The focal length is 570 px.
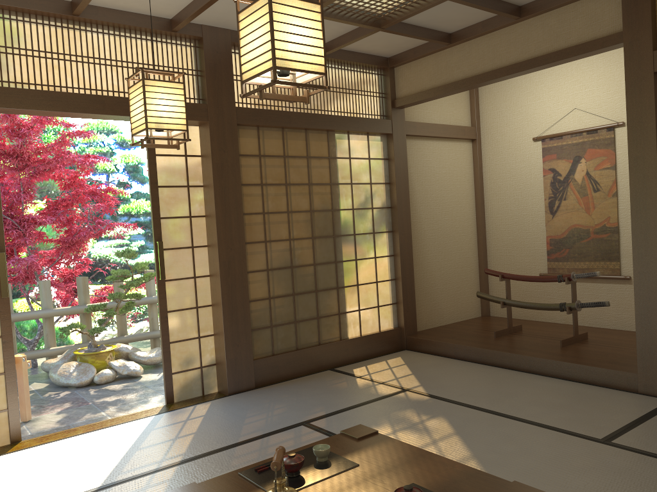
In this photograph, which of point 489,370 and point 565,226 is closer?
point 489,370

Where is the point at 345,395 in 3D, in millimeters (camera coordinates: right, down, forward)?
(132, 1164, 4421)

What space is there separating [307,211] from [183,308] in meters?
1.43

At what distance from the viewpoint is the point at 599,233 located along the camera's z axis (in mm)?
5623

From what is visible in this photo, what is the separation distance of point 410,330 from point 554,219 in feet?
6.29

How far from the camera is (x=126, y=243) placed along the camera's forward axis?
10400 mm

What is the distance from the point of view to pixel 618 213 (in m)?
5.49

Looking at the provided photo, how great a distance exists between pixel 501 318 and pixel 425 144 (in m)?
2.18

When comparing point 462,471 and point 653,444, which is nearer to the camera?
point 462,471

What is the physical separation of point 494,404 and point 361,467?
1.99m

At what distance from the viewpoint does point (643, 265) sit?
13.0 ft

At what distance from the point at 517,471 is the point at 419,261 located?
334cm

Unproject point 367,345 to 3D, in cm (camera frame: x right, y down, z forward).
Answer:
(38, 99, 562)

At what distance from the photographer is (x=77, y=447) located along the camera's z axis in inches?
145

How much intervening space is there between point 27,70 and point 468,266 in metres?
4.82

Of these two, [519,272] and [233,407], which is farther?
[519,272]

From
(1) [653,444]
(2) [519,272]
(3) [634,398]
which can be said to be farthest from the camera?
(2) [519,272]

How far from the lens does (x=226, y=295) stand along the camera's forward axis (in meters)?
4.64

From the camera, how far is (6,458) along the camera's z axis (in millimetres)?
3567

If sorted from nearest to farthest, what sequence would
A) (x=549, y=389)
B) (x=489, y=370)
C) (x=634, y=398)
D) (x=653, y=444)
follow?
(x=653, y=444), (x=634, y=398), (x=549, y=389), (x=489, y=370)

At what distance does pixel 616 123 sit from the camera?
213 inches

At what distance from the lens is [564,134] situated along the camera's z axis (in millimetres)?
5824

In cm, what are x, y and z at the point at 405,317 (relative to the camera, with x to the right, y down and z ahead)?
(79, 74, 588)
